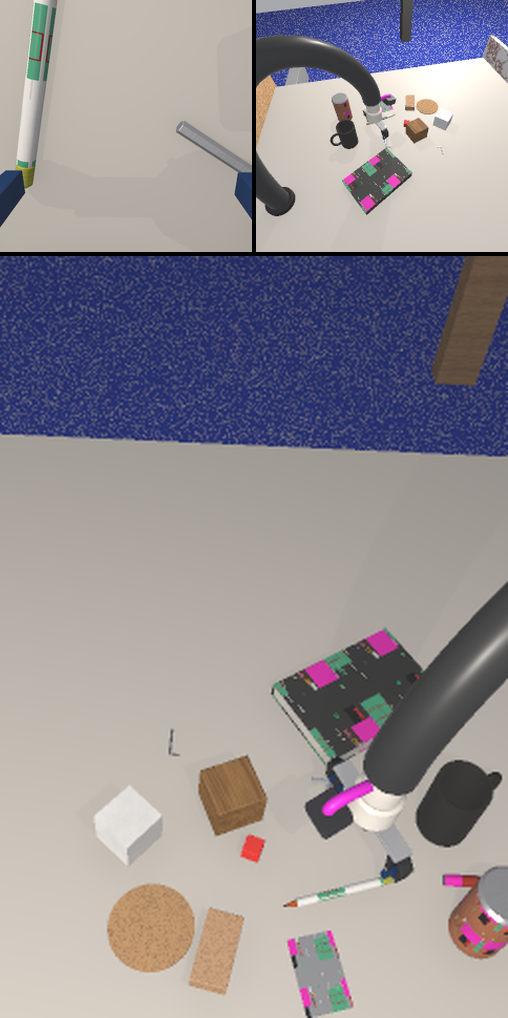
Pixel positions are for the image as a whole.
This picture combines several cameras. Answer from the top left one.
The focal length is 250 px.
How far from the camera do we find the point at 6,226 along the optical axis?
16.0 cm

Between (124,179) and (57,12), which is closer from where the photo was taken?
(57,12)

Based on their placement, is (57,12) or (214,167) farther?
(214,167)

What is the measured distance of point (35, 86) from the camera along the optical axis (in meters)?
0.12

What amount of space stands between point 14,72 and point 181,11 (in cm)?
9.1

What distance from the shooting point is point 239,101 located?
0.435 ft

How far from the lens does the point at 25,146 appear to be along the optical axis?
13.2cm

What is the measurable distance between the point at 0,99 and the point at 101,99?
0.05 m

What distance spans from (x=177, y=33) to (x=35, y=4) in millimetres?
68

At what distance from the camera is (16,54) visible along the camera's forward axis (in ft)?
0.42

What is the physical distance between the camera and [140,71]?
0.423 ft

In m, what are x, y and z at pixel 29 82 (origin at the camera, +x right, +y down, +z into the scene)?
(-0.047, -0.021, 0.122)

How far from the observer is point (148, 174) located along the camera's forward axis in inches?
5.78

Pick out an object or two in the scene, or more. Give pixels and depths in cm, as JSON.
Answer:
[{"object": "hex key", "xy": [236, 160], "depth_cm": 13.6}, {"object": "pen", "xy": [35, 86], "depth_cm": 12.3}]

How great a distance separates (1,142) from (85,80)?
0.199 feet

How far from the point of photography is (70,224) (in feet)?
0.52

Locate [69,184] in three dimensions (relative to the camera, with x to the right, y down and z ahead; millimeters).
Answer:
(-34, 35, 150)
